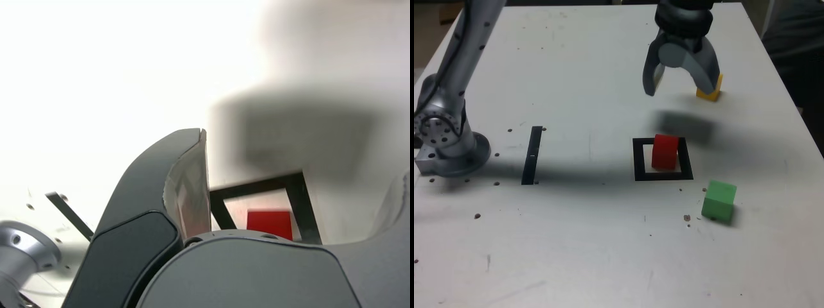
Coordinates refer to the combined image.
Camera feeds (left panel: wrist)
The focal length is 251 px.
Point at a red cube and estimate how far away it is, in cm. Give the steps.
Position in the image: (269, 223)
Opposite edges: (247, 222), (291, 224)
Size in the image = sqrt((291 - 247)^2 + (224 - 222)^2) = 44 px
Actual size ≈ 4.1 cm
Distance = focal length * actual size / size in the image = 251 * 4.1 / 44 = 23.4 cm
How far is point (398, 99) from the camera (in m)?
0.167
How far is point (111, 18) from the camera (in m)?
0.173
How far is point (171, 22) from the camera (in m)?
0.167
